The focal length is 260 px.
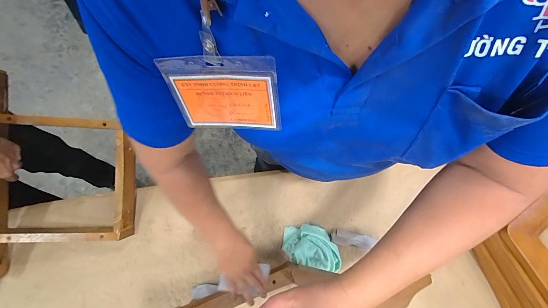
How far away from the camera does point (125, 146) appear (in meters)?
0.62

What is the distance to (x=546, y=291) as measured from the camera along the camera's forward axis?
0.52m

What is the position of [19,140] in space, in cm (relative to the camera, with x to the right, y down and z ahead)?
(-63.6, -3.3, 64.7)

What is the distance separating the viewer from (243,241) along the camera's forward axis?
545 millimetres

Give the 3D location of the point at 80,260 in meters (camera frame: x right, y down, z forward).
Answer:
(-0.483, 0.267, 0.649)

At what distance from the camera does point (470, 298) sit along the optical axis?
0.65m

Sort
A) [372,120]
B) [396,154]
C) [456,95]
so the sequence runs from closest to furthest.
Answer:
[456,95]
[372,120]
[396,154]

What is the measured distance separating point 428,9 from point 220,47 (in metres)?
0.14

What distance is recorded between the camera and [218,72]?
8.67 inches

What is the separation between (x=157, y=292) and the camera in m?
0.64

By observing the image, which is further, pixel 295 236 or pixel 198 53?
pixel 295 236

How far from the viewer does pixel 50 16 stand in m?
1.41

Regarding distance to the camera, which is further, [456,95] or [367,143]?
[367,143]

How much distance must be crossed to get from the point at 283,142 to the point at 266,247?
1.495 ft

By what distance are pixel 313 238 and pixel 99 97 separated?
1266 millimetres

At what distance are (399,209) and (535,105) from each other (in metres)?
0.54

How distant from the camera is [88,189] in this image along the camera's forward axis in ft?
4.24

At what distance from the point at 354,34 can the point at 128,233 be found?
0.68 meters

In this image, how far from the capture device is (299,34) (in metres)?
0.18

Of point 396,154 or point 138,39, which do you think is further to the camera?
point 396,154

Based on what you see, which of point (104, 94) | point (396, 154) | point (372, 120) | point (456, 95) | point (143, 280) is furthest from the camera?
point (104, 94)

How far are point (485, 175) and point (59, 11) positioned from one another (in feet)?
6.59

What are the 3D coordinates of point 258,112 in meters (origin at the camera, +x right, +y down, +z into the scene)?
(-0.015, -0.040, 0.250)
